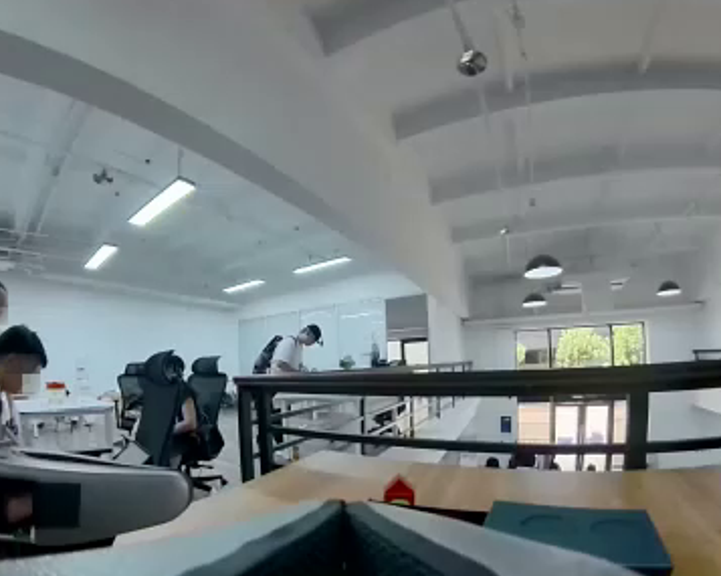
Which is nearest the camera out of pixel (209, 243) and the lid at (576, 538)? Return JSON.
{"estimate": "lid at (576, 538)"}
Does pixel (120, 229) fall at a range of less than 8 m from the camera? Return JSON.
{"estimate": true}
Pixel (528, 247) is further than pixel (419, 217) by how much? (in metres) Return JSON.
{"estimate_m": 1.20}
How much distance separates the camera from pixel (560, 118)? (in metres) Return JSON.
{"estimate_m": 3.08}
Pixel (425, 85) and pixel (542, 142): which one is nearer to the camera? Return JSON.
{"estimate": "pixel (425, 85)"}
